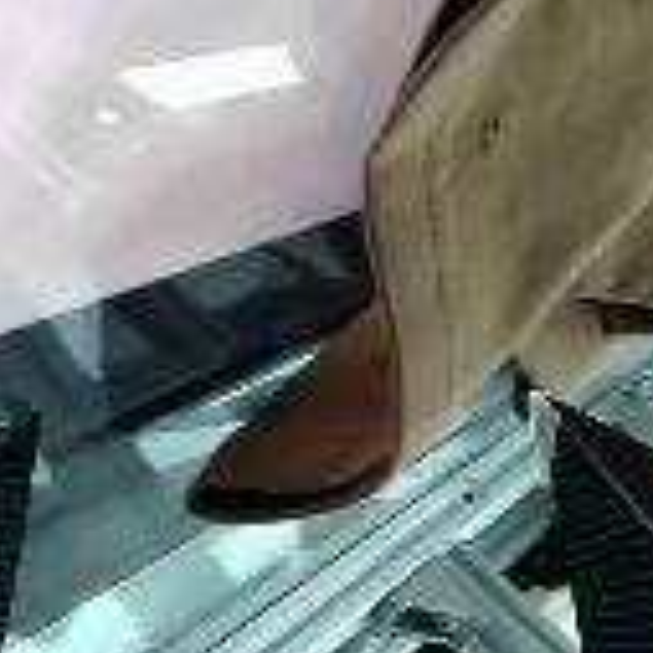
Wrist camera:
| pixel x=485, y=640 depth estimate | 44.6 centimetres |
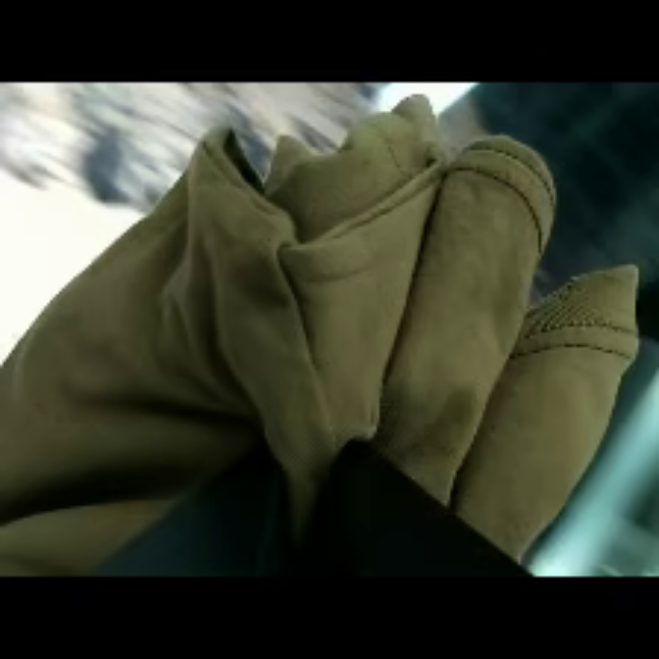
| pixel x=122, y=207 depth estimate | 51.1 centimetres |
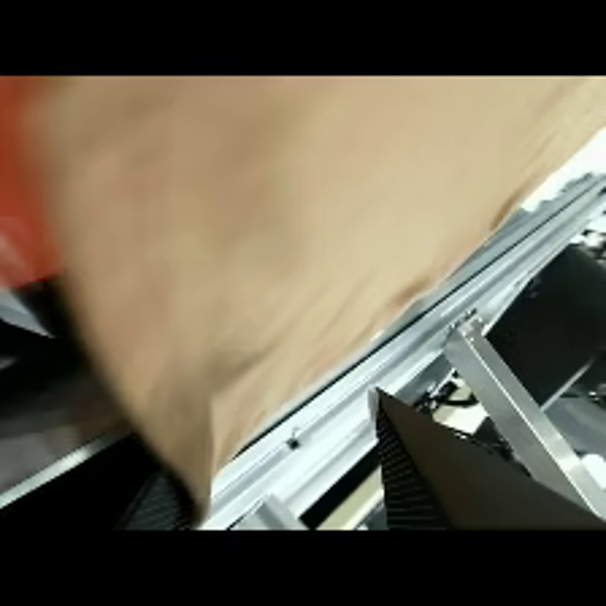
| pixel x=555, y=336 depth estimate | 49.9 centimetres |
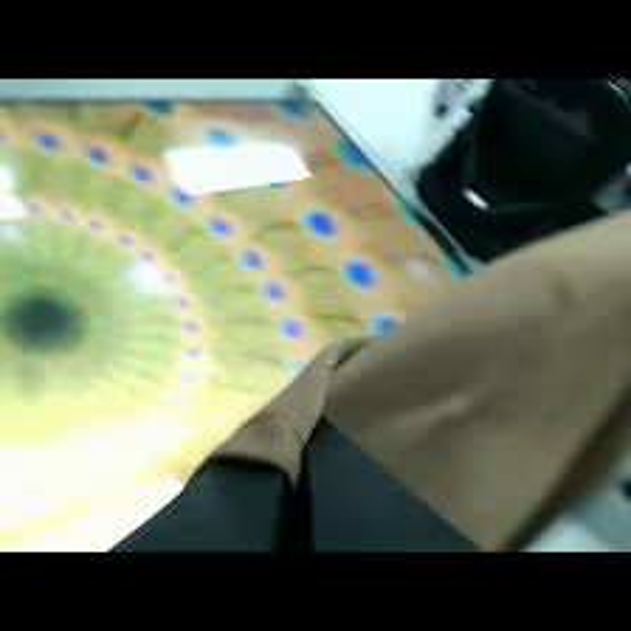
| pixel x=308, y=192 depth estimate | 113.9 centimetres |
